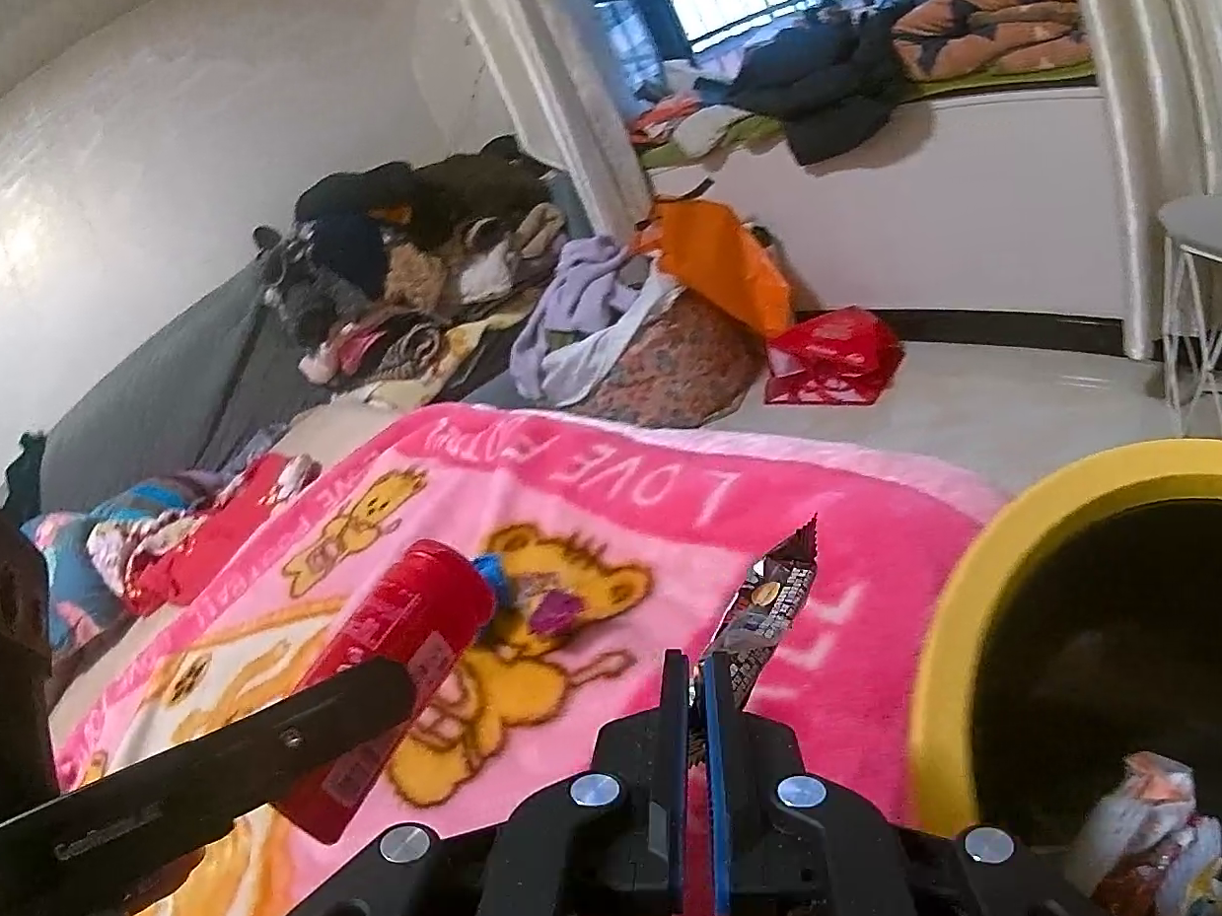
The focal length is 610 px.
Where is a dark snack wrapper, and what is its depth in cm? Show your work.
Position in the image: (767, 609)
Endpoints: (738, 591), (791, 622)
Size in the image = √((791 - 738)² + (622 - 591)²) = 61 px
Real size ≈ 1.6 cm
Distance = focal length · real size / size in the image = 610 · 1.6 / 61 = 16.0 cm
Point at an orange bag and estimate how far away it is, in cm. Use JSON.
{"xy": [719, 268], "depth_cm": 142.8}
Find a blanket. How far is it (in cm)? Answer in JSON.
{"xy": [600, 486], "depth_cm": 42.4}
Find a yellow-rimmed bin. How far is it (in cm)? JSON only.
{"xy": [1182, 466], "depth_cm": 20.1}
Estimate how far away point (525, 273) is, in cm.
165.4
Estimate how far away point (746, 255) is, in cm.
145.0
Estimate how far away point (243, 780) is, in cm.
9.0
